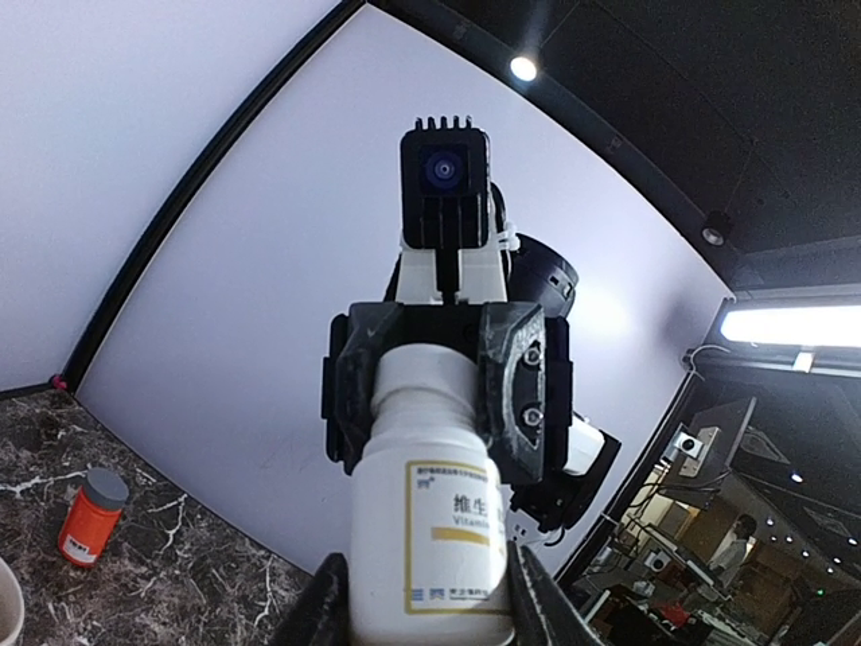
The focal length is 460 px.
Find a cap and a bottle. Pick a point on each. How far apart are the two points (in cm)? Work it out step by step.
Cap: at (105, 490), depth ≈ 37.3 cm
Bottle: at (428, 557), depth ≈ 7.5 cm
Offset across the image ≈ 34.4 cm
Depth offset = 37.3 - 7.5 = 29.8 cm
Total distance = √(offset across the image² + depth offset²) = √(34.4² + 29.8²) = 45.5 cm
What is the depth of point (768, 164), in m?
2.248
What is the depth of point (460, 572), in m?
0.074
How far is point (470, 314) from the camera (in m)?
0.175
